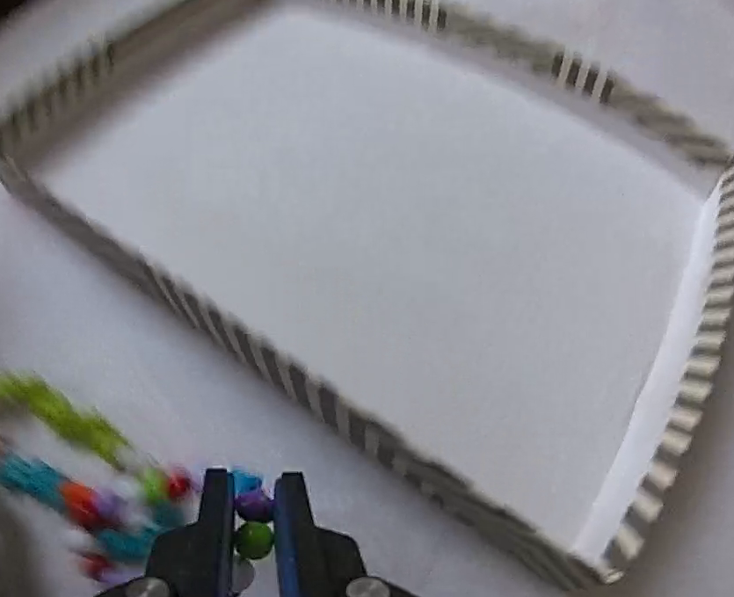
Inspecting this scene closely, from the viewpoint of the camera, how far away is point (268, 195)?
23.2cm

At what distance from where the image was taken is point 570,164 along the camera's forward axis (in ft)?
0.840

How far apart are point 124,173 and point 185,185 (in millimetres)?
35

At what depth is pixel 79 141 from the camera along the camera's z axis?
10.00 inches

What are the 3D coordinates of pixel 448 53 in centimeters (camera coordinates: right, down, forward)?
(5.2, -13.9, 28.5)

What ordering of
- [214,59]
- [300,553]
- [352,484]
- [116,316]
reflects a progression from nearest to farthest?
[300,553] → [352,484] → [116,316] → [214,59]

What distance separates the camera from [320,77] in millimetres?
283

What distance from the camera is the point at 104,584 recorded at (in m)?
0.142

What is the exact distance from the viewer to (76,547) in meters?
0.148

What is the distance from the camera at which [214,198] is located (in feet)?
0.758

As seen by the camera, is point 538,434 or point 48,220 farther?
point 48,220

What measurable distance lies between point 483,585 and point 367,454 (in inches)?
2.32

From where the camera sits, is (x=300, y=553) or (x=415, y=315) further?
(x=415, y=315)

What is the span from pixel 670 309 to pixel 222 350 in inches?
7.51

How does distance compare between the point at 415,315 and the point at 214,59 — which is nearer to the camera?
the point at 415,315

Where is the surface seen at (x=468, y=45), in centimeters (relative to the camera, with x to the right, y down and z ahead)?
(6.2, -14.1, 27.6)

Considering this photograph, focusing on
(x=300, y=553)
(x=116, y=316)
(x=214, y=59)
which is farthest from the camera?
(x=214, y=59)

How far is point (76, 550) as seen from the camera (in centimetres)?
14.7

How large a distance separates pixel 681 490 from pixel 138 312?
0.225 m

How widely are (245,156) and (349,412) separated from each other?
0.487ft

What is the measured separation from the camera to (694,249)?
23.3cm

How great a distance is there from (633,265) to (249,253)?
17.0 centimetres

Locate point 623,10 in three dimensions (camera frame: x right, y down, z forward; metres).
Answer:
(0.188, -0.197, 0.304)
